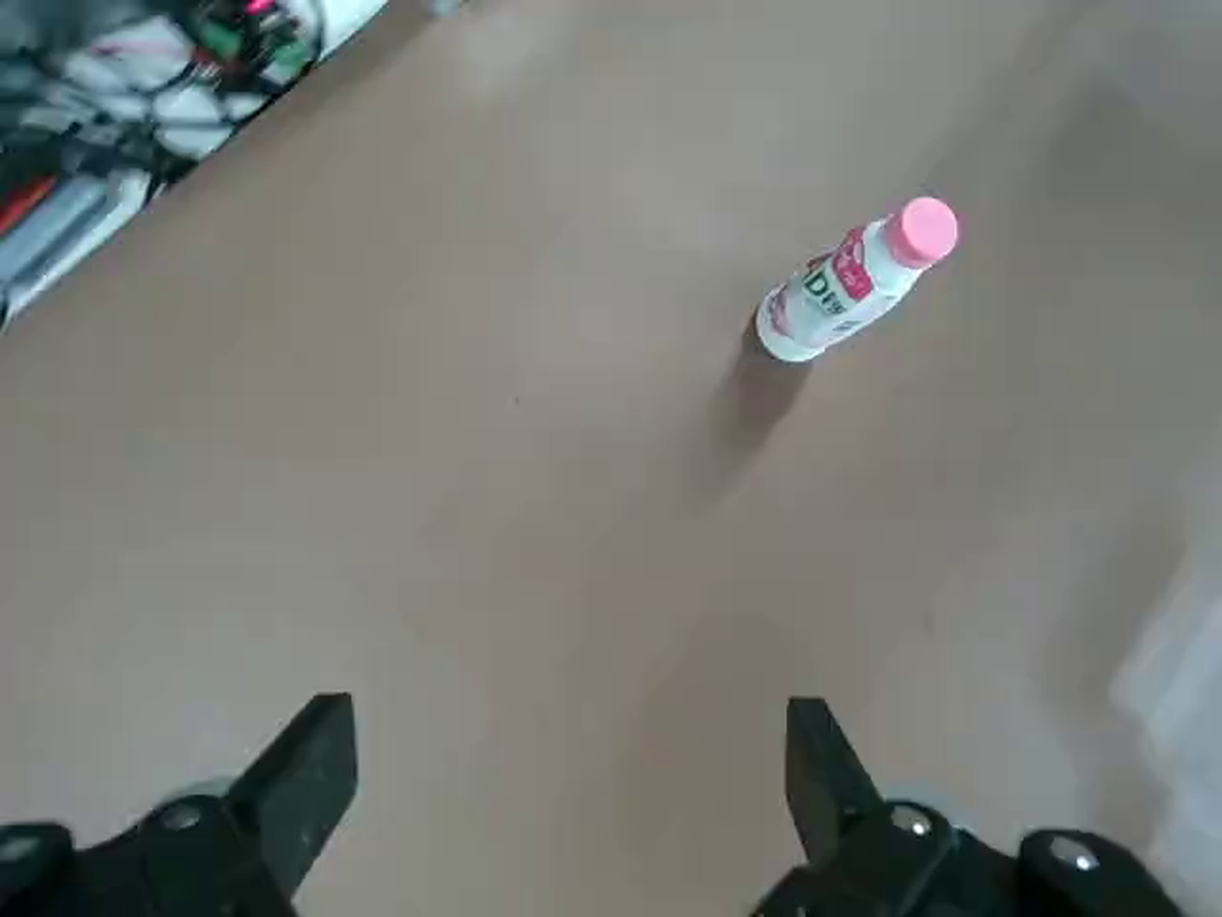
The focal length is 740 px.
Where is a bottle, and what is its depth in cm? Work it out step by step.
Position in the image: (831, 300)
Edges: (834, 249), (884, 314)
Size in the image = √((884 - 834)² + (314 - 249)²) = 82 px
True size ≈ 5.8 cm
Distance from the camera = focal length × true size / size in the image = 740 × 5.8 / 82 = 52.3 cm
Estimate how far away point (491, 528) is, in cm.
57.0
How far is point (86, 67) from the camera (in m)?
0.530
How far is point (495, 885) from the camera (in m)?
0.540
